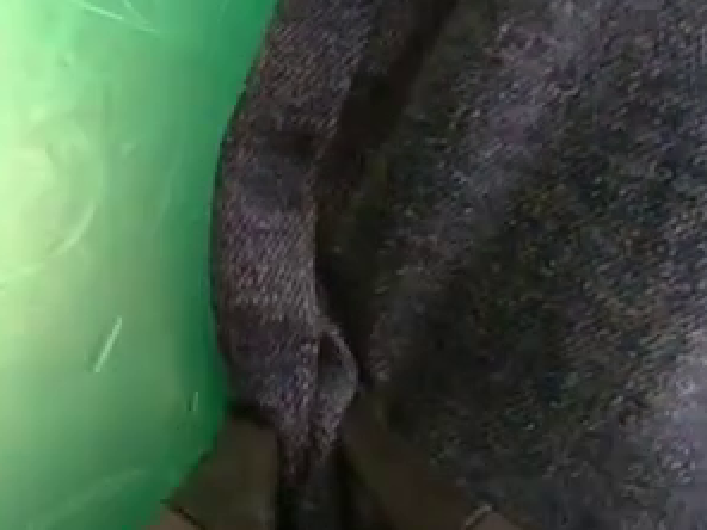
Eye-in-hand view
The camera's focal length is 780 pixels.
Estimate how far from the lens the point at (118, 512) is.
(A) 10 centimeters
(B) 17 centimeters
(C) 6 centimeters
(A) 10 centimeters

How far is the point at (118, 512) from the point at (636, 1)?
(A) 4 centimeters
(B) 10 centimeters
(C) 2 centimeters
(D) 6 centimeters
(B) 10 centimeters

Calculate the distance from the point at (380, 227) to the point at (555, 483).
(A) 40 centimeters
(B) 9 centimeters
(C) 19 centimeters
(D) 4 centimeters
(D) 4 centimeters

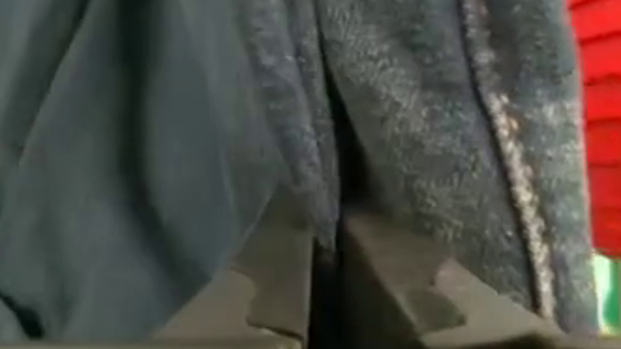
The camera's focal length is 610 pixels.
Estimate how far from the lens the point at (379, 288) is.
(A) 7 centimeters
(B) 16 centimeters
(A) 7 centimeters

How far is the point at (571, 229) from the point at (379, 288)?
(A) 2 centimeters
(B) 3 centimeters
(B) 3 centimeters

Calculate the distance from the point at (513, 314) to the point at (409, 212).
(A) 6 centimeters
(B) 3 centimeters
(B) 3 centimeters

